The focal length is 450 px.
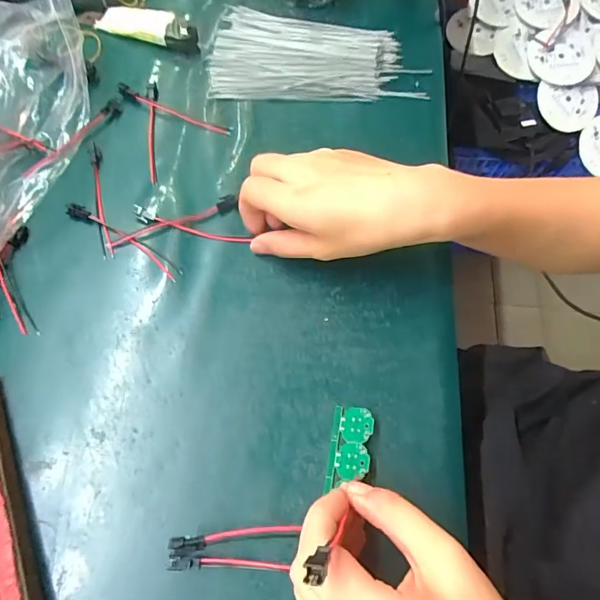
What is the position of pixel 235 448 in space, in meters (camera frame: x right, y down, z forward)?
(-0.040, 0.093, 0.280)

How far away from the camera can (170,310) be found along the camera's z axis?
314mm

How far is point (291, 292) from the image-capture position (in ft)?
1.056

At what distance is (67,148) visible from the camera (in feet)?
1.152

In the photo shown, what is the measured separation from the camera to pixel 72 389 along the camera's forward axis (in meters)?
0.289

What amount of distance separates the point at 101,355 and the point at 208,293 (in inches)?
3.25

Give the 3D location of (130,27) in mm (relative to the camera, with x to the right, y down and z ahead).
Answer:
(-151, -243, 399)

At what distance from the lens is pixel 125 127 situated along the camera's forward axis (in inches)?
14.97

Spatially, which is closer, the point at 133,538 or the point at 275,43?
the point at 133,538

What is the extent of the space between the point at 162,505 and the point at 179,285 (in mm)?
144

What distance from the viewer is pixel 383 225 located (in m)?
0.268

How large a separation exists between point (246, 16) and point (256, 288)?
0.268 m

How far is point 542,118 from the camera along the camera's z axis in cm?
81.0

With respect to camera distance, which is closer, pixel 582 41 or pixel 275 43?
pixel 275 43

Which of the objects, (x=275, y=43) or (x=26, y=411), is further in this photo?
(x=275, y=43)

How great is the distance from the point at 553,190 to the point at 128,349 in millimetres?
321

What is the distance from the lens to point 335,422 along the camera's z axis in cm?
28.7

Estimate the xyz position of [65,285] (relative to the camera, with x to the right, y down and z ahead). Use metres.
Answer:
(-0.166, -0.010, 0.317)

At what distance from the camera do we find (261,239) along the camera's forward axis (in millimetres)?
317

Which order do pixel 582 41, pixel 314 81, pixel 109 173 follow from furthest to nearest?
1. pixel 582 41
2. pixel 314 81
3. pixel 109 173

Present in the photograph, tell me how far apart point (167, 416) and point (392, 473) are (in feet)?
0.484

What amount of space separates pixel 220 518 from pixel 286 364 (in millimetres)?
101

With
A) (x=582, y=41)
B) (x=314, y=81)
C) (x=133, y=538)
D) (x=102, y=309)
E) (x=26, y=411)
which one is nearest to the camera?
(x=133, y=538)
